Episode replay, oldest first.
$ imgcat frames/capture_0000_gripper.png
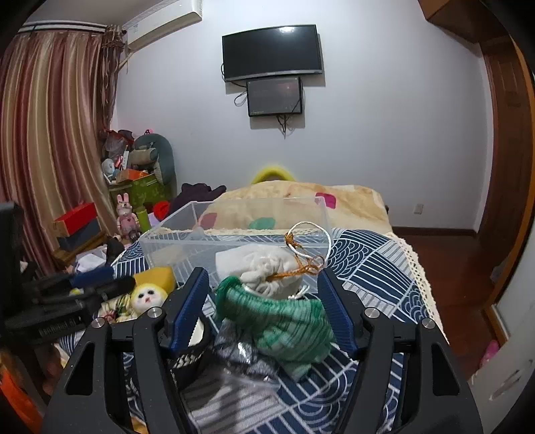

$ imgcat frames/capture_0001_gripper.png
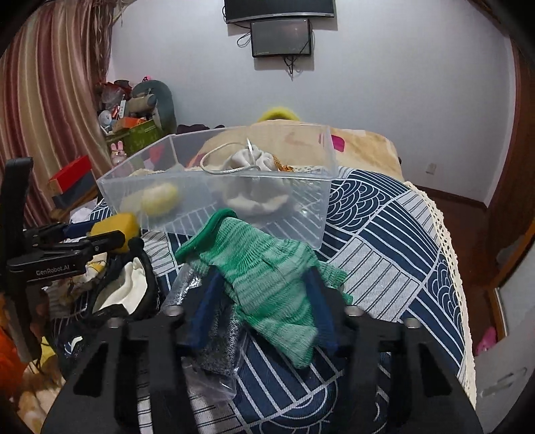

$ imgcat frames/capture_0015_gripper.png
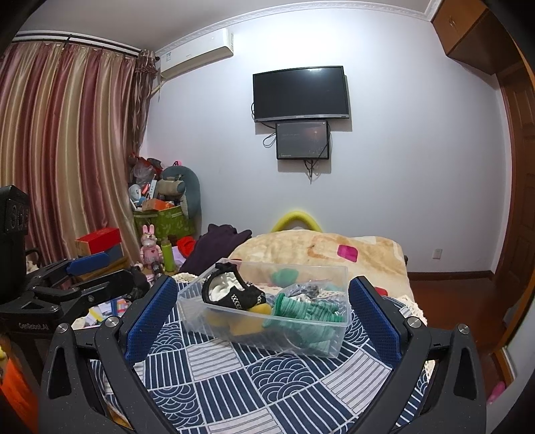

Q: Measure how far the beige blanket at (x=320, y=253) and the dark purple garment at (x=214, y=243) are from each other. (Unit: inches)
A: About 18.0in, straight-line.
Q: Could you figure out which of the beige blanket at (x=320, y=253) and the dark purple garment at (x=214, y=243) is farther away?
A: The dark purple garment is the more distant one.
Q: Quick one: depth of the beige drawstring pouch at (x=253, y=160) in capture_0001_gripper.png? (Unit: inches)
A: Depth: 7.4in.
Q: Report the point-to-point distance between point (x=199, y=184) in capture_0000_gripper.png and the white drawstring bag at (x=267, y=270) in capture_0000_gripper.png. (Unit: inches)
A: Somewhere around 38.3in.
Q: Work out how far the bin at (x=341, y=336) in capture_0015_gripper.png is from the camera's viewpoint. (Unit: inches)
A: Close to 8.3in.
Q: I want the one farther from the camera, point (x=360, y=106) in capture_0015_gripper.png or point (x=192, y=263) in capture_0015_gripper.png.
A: It's point (x=360, y=106) in capture_0015_gripper.png.
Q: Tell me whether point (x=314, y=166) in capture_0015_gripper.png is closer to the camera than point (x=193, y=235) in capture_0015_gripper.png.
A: Yes.
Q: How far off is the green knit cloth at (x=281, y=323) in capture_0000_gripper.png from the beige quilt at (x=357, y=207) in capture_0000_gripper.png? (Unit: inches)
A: ~27.8in
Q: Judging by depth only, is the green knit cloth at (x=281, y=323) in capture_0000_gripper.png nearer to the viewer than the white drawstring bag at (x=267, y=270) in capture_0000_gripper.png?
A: Yes.
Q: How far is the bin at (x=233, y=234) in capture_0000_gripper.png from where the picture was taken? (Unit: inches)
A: It's about 16.0in away.
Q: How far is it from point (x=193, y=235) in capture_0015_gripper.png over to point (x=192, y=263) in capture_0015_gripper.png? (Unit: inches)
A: Roughly 45.0in in a straight line.
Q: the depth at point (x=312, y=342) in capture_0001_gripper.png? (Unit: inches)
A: 3.6in from the camera.
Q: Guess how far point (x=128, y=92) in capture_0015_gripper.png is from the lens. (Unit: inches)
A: Approximately 58.2in.
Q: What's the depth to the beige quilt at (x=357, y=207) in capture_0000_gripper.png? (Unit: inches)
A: Looks like 28.6in.
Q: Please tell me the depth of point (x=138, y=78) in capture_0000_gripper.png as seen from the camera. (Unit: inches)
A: I'd estimate 55.1in.
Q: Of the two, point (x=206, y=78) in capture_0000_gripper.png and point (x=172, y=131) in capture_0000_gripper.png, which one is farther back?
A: It would be point (x=172, y=131) in capture_0000_gripper.png.
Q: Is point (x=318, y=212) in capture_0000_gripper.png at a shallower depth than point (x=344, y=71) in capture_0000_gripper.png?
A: Yes.
